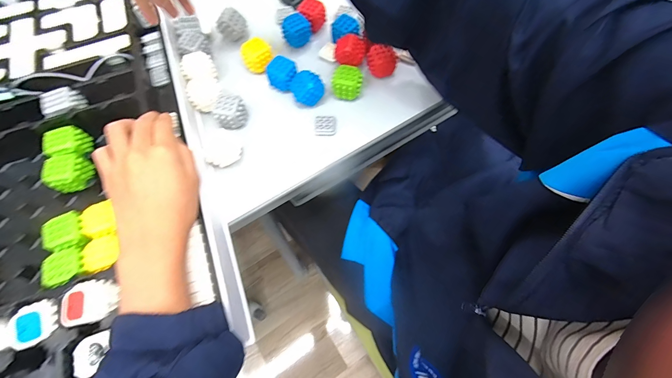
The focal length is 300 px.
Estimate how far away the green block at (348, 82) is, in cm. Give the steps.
Endpoints: (346, 64), (346, 101)
True span ≈ 4.8 cm
Apparent span = 101 − 64 = 37 px
Depth = focal length × true span / apparent span = 300 × 4.8 / 37 = 38.9 cm
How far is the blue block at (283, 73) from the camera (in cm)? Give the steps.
Endpoints: (287, 57), (275, 88)
True span ≈ 4.4 cm
Apparent span = √((287 − 275)² + (88 − 57)²) = 33 px
Depth = focal length × true span / apparent span = 300 × 4.4 / 33 = 40.0 cm
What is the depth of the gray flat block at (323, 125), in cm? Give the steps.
Endpoints: (313, 125), (336, 125)
True span ≈ 2.9 cm
Apparent span = 336 − 313 = 23 px
Depth = focal length × true span / apparent span = 300 × 2.9 / 23 = 37.8 cm
